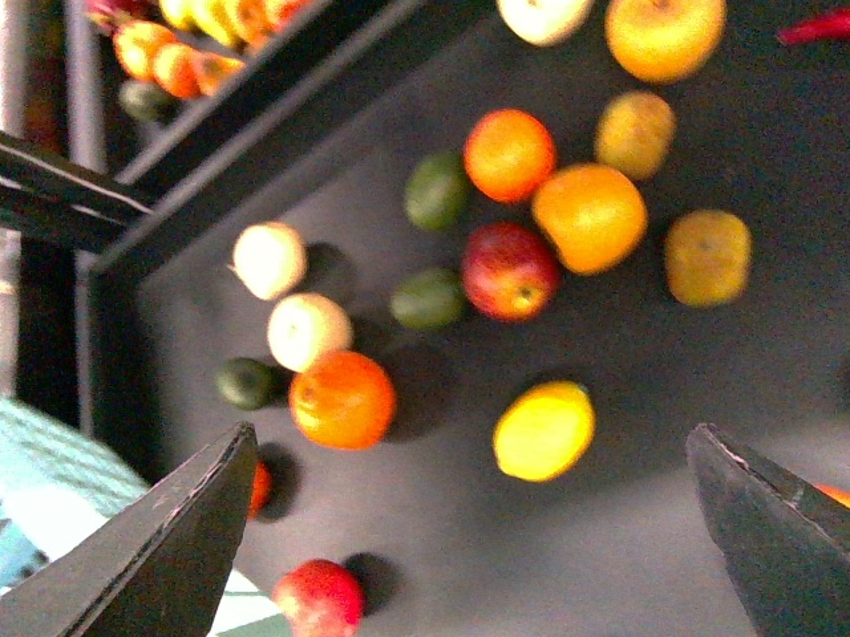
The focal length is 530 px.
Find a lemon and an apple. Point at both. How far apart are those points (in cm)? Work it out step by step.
Lemon: at (545, 431), depth ≈ 39.1 cm
Apple: at (509, 266), depth ≈ 42.5 cm
Offset across the image ≈ 12.8 cm
Depth offset = 42.5 - 39.1 = 3.4 cm
Total distance = √(offset across the image² + depth offset²) = √(12.8² + 3.4²) = 13.2 cm
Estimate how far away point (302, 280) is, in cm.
66.0
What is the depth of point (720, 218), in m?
0.38
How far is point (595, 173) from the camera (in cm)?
40.6
